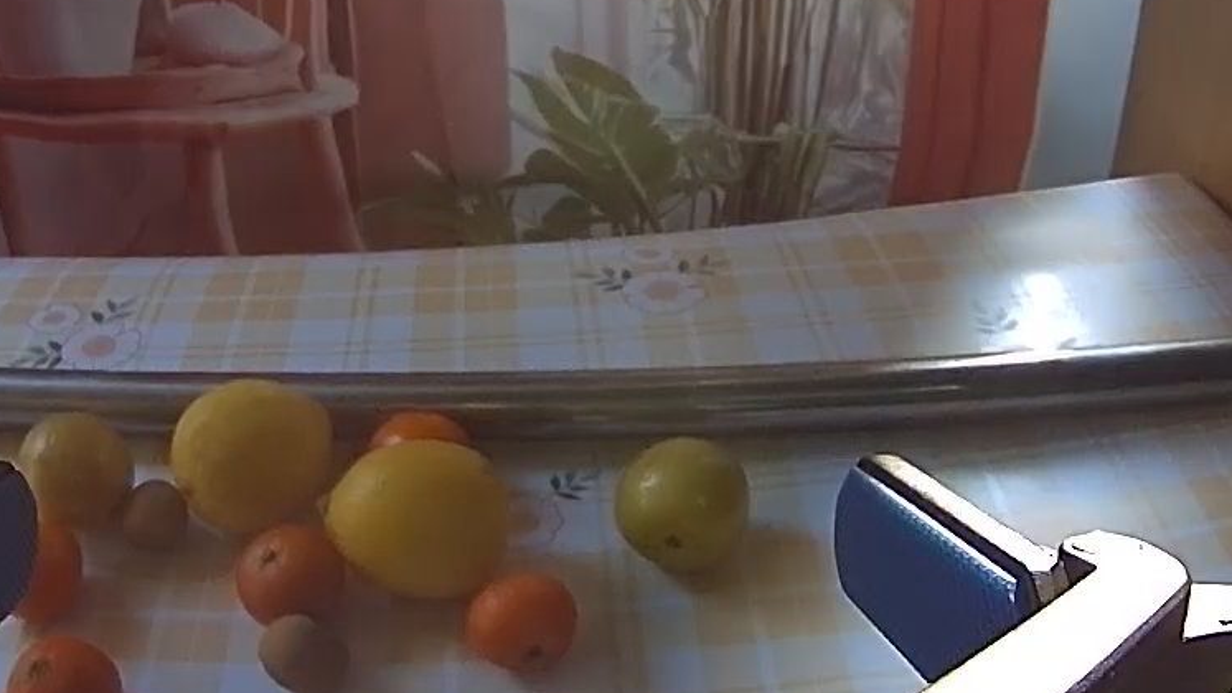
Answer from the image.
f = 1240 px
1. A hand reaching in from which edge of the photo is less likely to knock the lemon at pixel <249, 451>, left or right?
right
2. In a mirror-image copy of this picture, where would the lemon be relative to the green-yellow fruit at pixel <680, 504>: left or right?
right
